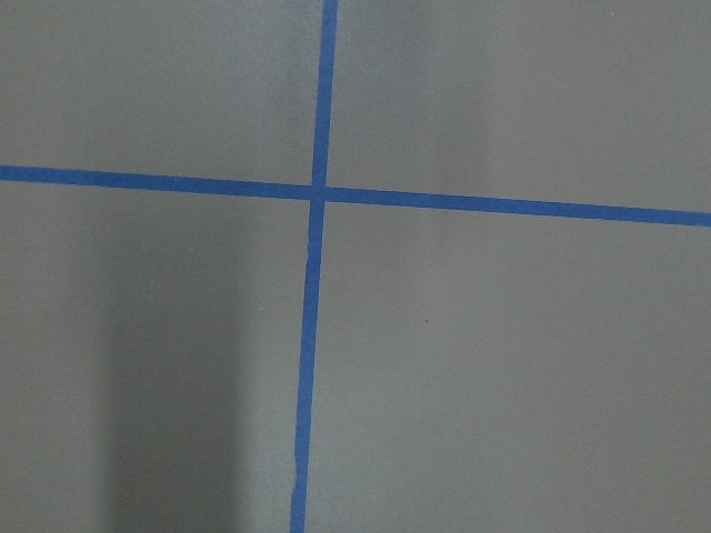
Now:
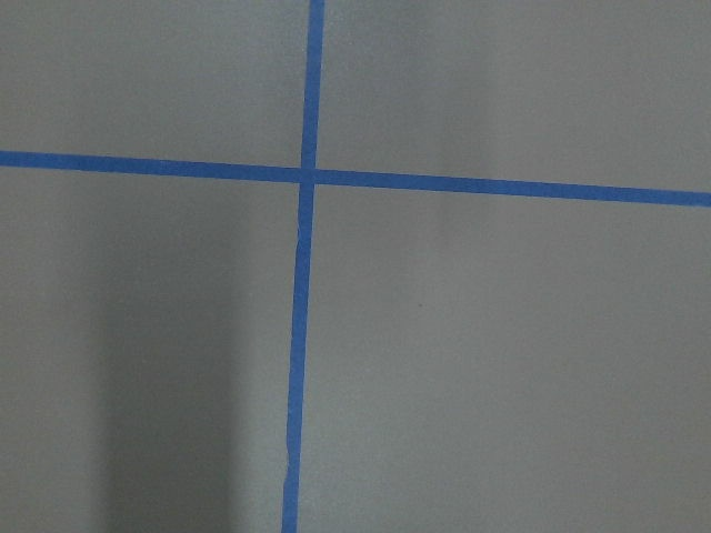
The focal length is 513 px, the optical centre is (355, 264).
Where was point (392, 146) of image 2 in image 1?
[401, 164]
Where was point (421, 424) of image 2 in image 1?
[427, 437]
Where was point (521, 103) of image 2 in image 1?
[526, 124]
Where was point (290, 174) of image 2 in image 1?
[301, 192]
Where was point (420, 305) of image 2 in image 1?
[426, 321]
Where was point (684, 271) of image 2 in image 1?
[683, 289]
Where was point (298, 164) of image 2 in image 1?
[309, 182]
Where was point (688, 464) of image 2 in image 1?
[685, 477]
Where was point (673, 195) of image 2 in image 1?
[672, 215]
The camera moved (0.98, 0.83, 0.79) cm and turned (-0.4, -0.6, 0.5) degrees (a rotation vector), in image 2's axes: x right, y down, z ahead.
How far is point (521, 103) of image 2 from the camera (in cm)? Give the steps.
In image 1: (526, 124)
Lens distortion: small
Corrected for the turn = (526, 124) rotated by (0.4, 0.6, -0.5) degrees = (531, 118)
Disparity in y = 118 - 103 = 15 px
Pixels from centre = 118 - 264 = -146 px
Depth = (focal length * move down - pixels from centre * move ahead) / disparity = (513 * 0.83 - (-146) * 0.79) / 15 = (425.79 - (-115.34)) / 15 = 541.13 / 15 = 36.1 cm
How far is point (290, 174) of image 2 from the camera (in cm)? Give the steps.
In image 1: (301, 192)
Lens distortion: small
Corrected for the turn = (301, 192) rotated by (0.4, 0.6, -0.5) degrees = (306, 189)
Disparity in x = 306 - 290 = 16 px
Pixels from centre = 306 - 355 = -49 px
Depth = (focal length * move right - pixels from centre * move ahead) / disparity = (513 * 0.98 - (-49) * 0.79) / 16 = (502.74 - (-38.71)) / 16 = 541.45 / 16 = 33.8 cm
